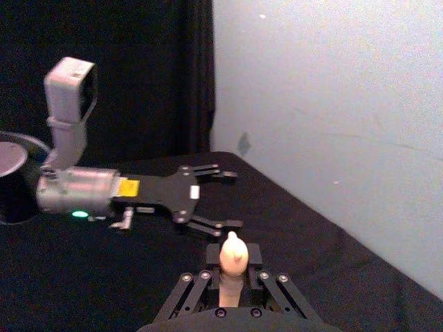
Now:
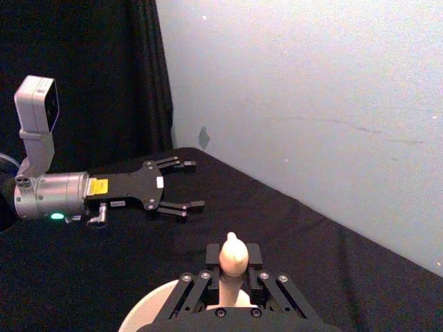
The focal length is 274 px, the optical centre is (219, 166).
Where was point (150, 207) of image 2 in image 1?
[180, 220]
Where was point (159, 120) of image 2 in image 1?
[199, 120]
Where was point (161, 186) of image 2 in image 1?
[195, 197]
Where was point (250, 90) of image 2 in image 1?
[303, 99]
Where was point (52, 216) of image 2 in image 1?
[74, 214]
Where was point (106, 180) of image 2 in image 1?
[136, 182]
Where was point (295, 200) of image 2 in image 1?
[341, 228]
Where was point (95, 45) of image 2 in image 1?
[146, 38]
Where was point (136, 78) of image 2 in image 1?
[181, 75]
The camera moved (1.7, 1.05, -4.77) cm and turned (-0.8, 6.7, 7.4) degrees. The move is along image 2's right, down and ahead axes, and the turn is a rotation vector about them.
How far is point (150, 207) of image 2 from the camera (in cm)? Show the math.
In image 1: (180, 220)
Lens distortion: small
Without the rotation = (180, 220) rotated by (0.8, -6.7, -7.4) degrees = (154, 224)
Parallax in y = 224 - 207 = 17 px
Pixels from centre = 224 - 166 = 58 px
Depth = (focal length × move down - pixels from centre × move ahead) / parallax = (274 × 1.05 - 58 × (-4.77)) / 17 = (287.7 - (-276.66)) / 17 = 564.36 / 17 = 33.2 cm
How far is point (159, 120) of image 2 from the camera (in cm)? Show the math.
In image 1: (199, 120)
Lens distortion: small
Without the rotation = (199, 120) rotated by (0.8, -6.7, -7.4) degrees = (160, 120)
Parallax in x = 160 - 159 = 1 px, too small to triangulate
Estimated depth ≈ 97.5 cm
